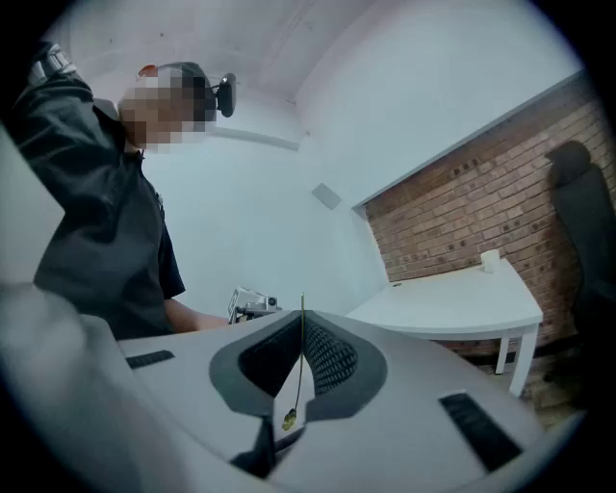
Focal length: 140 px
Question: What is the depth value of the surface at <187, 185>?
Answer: roughly 64.1 cm

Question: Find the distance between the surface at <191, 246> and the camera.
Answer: roughly 57.6 cm

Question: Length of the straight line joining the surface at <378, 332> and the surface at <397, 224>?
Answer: roughly 77.1 cm

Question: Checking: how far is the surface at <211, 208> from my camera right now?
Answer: roughly 66.9 cm

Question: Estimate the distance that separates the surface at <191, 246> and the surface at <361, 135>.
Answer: roughly 99.2 cm

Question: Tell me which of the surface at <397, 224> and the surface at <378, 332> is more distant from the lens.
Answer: the surface at <397, 224>

